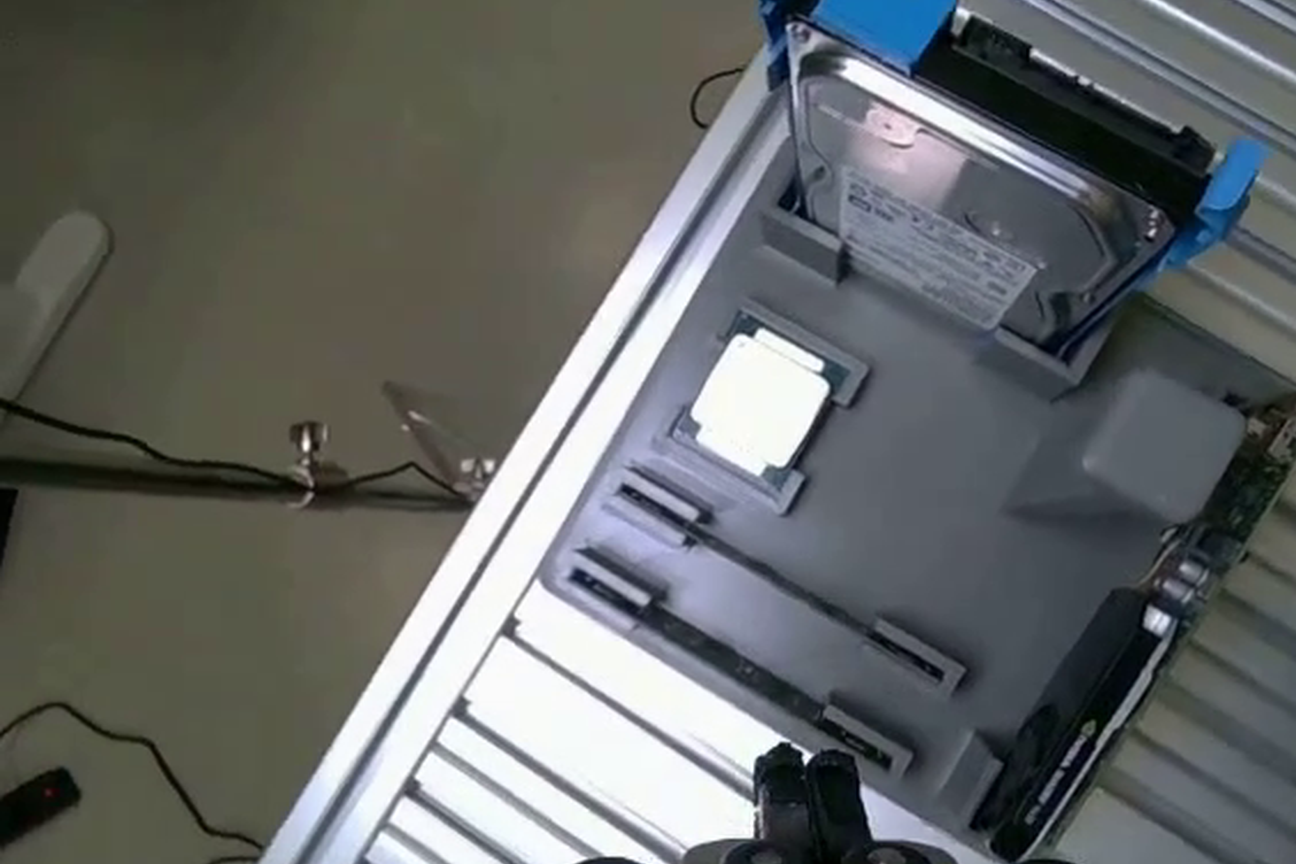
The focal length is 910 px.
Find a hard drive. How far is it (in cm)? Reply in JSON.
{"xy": [1003, 191], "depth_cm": 21.1}
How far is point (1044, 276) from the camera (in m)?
0.241
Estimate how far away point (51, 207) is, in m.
1.340
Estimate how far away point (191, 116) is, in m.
1.315
